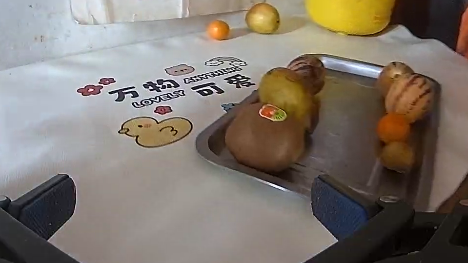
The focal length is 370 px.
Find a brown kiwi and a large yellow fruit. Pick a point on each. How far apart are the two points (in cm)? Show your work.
Brown kiwi: at (260, 142), depth ≈ 27.6 cm
Large yellow fruit: at (409, 95), depth ≈ 32.0 cm
Difference across the image ≈ 16.8 cm
Depth difference = 32.0 - 27.6 = 4.4 cm
Total distance = sqrt(difference across the image^2 + depth difference^2) = sqrt(16.8^2 + 4.4^2) = 17.4 cm
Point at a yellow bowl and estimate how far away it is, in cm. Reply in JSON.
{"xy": [341, 8], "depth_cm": 58.3}
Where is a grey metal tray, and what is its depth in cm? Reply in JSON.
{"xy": [341, 151], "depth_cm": 31.4}
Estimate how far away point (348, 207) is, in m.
0.095
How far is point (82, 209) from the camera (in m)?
0.255
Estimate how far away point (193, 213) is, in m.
0.253
